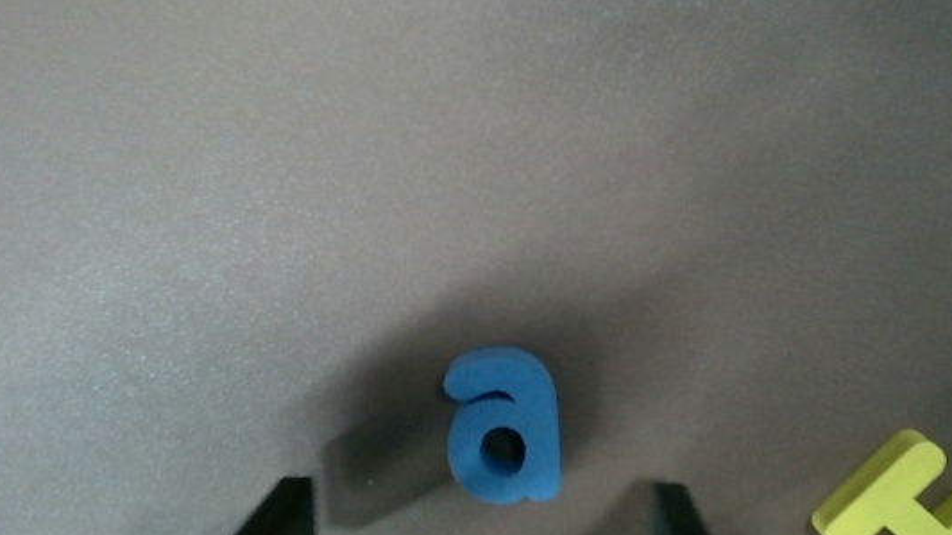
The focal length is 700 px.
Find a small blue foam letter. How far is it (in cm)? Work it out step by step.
Pixel: (507, 426)
Edge pixels: (496, 348), (508, 501)
Apparent span = √((508 − 496)² + (501 − 348)²) = 153 px
Real span ≈ 3.4 cm
Depth = focal length × real span ÷ apparent span = 700 × 3.4 ÷ 153 = 15.6 cm
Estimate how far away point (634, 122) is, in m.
0.142
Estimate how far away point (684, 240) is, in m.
0.146
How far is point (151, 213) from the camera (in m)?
0.145
